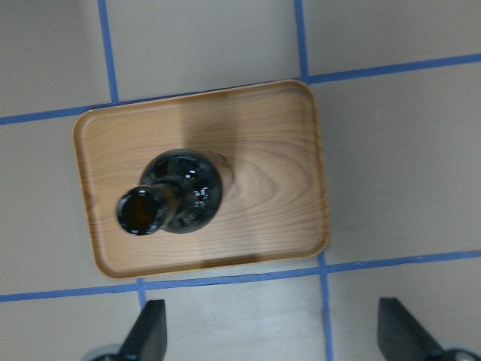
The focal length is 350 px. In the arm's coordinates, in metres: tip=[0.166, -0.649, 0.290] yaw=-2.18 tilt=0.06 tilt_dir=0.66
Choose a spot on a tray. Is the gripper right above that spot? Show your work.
Tray: at (271, 217)
Where the gripper would land: (266, 206)
Error right in the picture ~ 0.007 m
Error up in the picture ~ -0.015 m
Picture right, in the arm's axes = (cos(yaw), sin(yaw)) = (cos(-2.18), sin(-2.18)) = (-0.572, -0.820)
Picture up, in the arm's axes = (-sin(yaw), cos(yaw)) = (0.820, -0.572)
Move = error right * picture right + error up * picture up = 0.007 * (-0.572, -0.820) + (-0.015) * (0.820, -0.572) = (-0.016, 0.003) m
Target = tip + move = (0.166, -0.649) + (-0.016, 0.003) = (0.150, -0.646) m
Length of the move = sqrt((-0.016)**2 + 0.003**2) = 0.016 m
Lined up (within 0.02 m)? 0.016 < 0.02, so yes
